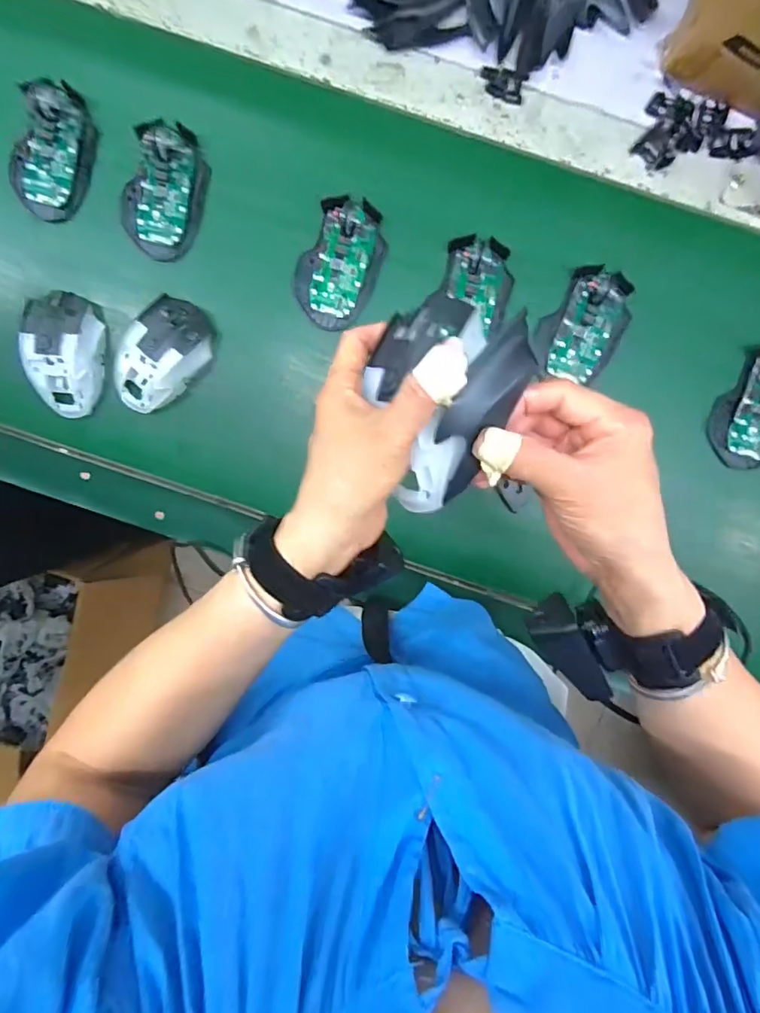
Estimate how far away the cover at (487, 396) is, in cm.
26.6
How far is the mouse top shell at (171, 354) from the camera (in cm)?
50.0
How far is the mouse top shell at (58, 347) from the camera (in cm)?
50.7
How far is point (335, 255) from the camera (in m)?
0.476
